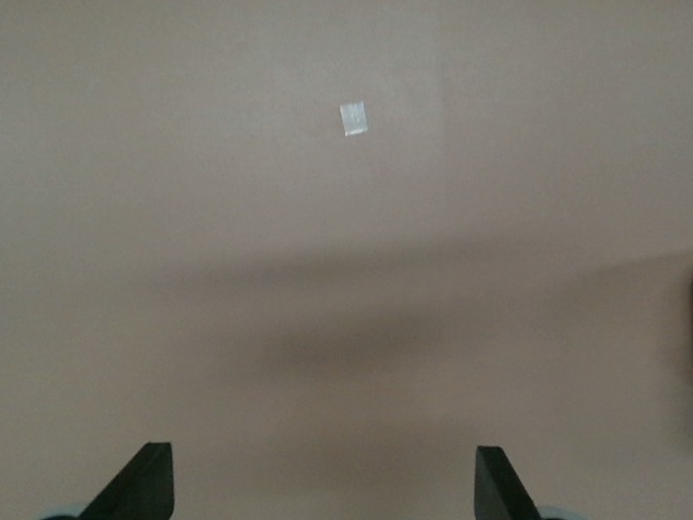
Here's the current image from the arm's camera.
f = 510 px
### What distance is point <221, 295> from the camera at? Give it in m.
Point <221, 295> sits about 0.566 m away.

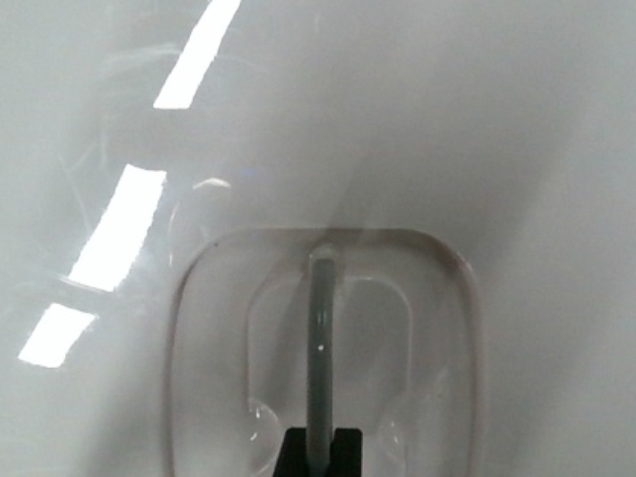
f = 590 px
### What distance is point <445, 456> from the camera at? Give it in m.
Point <445, 456> sits about 0.211 m away.

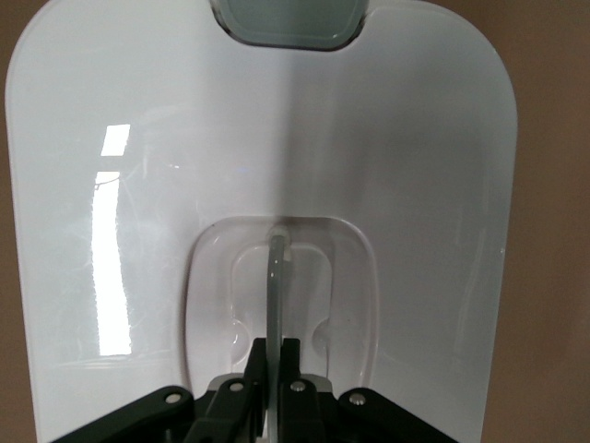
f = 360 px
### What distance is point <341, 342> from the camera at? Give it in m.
Point <341, 342> sits about 0.223 m away.

